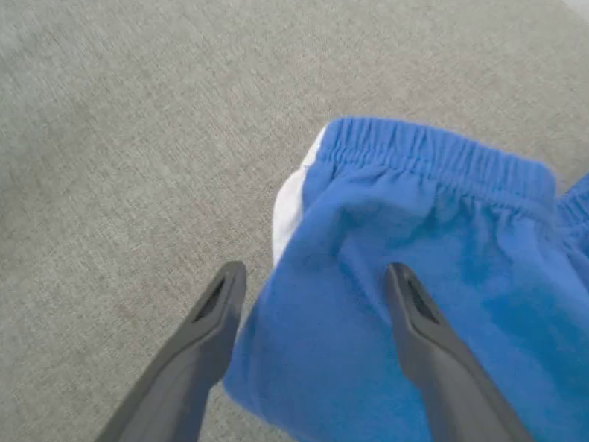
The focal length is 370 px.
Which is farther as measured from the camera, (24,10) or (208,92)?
(24,10)

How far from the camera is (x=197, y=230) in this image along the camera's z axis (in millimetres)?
155

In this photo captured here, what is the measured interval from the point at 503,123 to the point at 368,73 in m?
0.074

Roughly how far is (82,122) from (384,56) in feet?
0.496

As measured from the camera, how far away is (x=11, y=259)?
0.158m

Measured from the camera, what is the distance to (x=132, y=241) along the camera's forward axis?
15.5 centimetres

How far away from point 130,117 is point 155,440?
149 mm

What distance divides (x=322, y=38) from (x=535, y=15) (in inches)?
5.98

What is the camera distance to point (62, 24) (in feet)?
0.630

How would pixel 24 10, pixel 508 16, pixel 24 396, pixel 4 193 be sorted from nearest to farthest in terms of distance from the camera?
1. pixel 24 396
2. pixel 4 193
3. pixel 24 10
4. pixel 508 16

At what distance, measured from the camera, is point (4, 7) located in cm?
19.9

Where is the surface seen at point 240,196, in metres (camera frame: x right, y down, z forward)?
(-0.023, -0.010, 0.159)

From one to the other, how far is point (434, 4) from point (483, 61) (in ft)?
0.157

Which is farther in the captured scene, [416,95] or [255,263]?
[416,95]

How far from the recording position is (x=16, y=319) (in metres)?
0.151

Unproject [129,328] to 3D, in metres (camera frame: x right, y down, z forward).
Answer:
(-0.064, 0.042, 0.146)

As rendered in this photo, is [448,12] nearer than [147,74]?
No

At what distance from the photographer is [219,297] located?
0.092 m

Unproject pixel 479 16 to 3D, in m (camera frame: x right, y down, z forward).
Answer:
(0.112, -0.125, 0.217)

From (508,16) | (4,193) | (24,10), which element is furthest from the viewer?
(508,16)

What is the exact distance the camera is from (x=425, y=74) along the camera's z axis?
0.190 meters

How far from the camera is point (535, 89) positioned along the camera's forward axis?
0.196m

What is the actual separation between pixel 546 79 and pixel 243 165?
179mm
